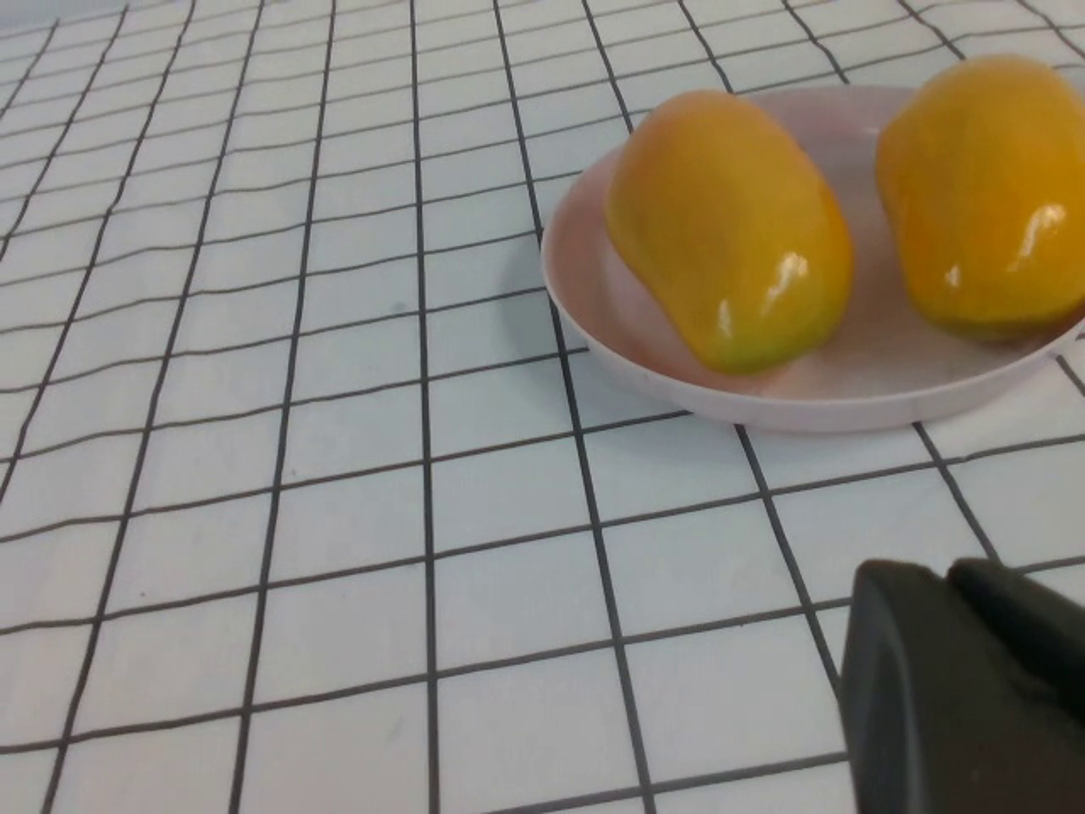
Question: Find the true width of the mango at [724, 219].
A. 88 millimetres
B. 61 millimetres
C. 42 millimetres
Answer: B. 61 millimetres

